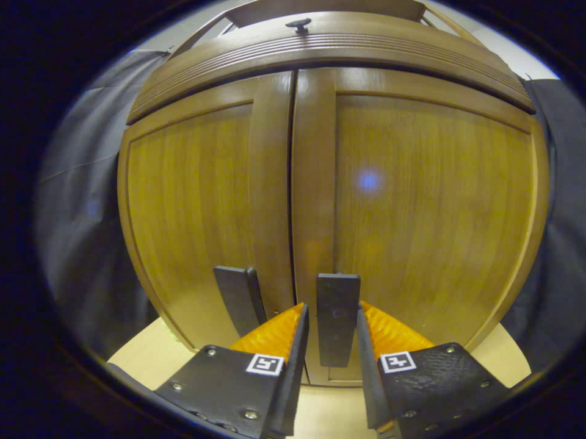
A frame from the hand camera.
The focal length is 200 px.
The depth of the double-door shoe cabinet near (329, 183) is 13 cm.
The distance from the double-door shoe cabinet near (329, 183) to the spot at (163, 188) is 16 cm.
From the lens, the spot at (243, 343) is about 8 cm away.
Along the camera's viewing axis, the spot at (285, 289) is 16 cm out.
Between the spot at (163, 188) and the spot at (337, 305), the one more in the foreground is the spot at (337, 305).
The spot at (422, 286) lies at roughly 14 cm from the camera.
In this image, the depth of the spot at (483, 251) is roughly 11 cm.
